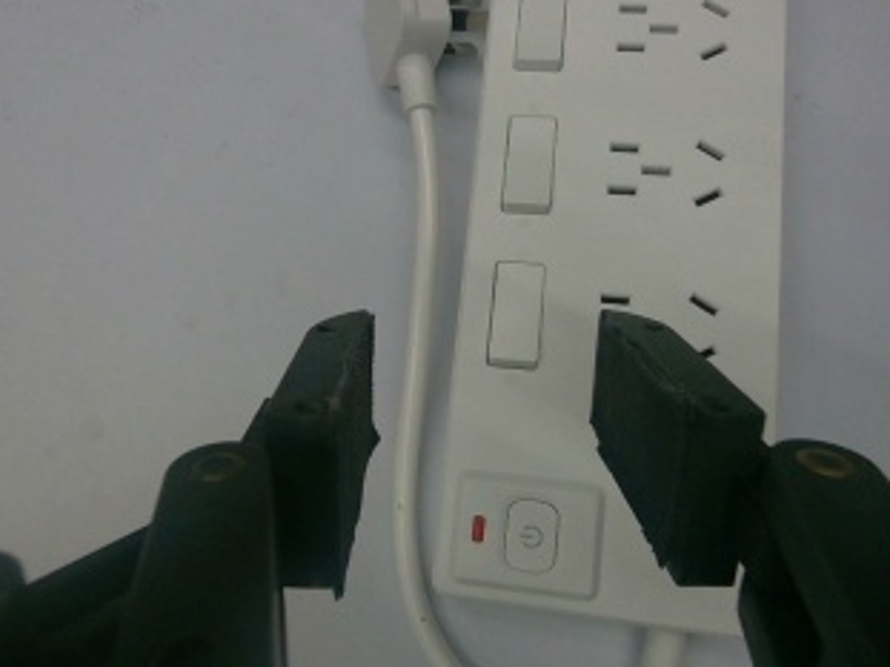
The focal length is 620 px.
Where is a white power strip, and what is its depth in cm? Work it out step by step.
Position in the image: (628, 201)
Opposite edges: (465, 278), (778, 310)
Size in pixels = sqrt((778 - 465)^2 + (310 - 278)^2) = 315 px
True size: about 8.2 cm
Depth = focal length * true size / size in pixels = 620 * 8.2 / 315 = 16.1 cm
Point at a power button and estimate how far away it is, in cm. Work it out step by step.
Position in the image: (530, 531)
Opposite edges: (530, 499), (530, 571)
Size in pixels = 571 - 499 = 72 px
True size: about 1.8 cm
Depth = focal length * true size / size in pixels = 620 * 1.8 / 72 = 15.5 cm
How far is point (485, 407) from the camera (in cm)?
16.7
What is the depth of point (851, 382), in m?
0.177
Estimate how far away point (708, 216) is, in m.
0.165
